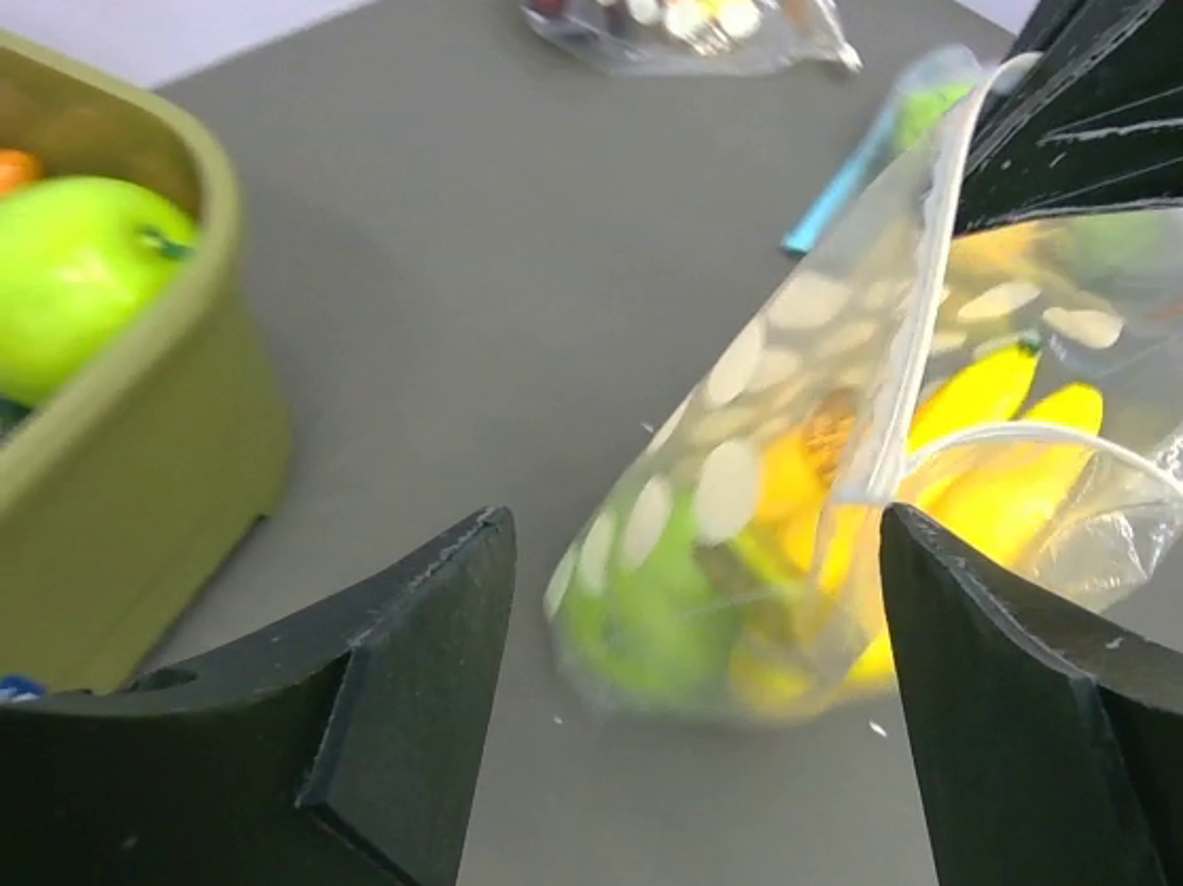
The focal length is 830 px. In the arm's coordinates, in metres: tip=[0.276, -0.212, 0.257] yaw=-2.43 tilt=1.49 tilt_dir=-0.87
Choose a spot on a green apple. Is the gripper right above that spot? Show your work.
Green apple: at (92, 246)
Where the gripper would land: (633, 795)
Gap right in the picture ≈ -0.183 m
Gap up in the picture ≈ 0.118 m
Picture right, in the arm's axes = (cos(yaw), sin(yaw)) = (cos(-2.43), sin(-2.43)) = (-0.757, -0.653)
Picture up, in the arm's axes = (-sin(yaw), cos(yaw)) = (0.653, -0.757)
Move = gap right × picture right + gap up × picture up = -0.183 × (-0.757, -0.653) + 0.118 × (0.653, -0.757) = (0.216, 0.030) m
Target = tip + move = (0.276, -0.212) + (0.216, 0.030) = (0.492, -0.182) m
Distance to move = √(0.216² + 0.030²) = 0.218 m
Lined up (within 0.02 m)? 0.218 ≥ 0.02, so no
